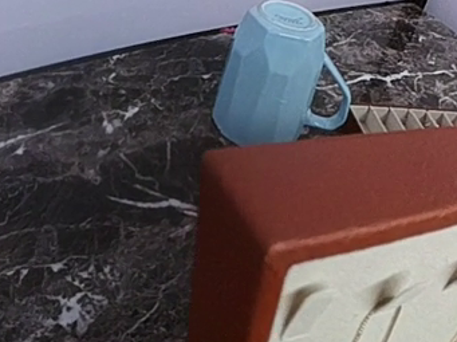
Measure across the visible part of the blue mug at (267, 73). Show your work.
Physical span ≈ 9.4 cm
Edges: (219, 87), (328, 57)
Apparent span = √((328 - 219)² + (87 - 57)²) = 113 px
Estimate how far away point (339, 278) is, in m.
0.089
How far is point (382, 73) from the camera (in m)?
0.509
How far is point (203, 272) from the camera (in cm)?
7.8
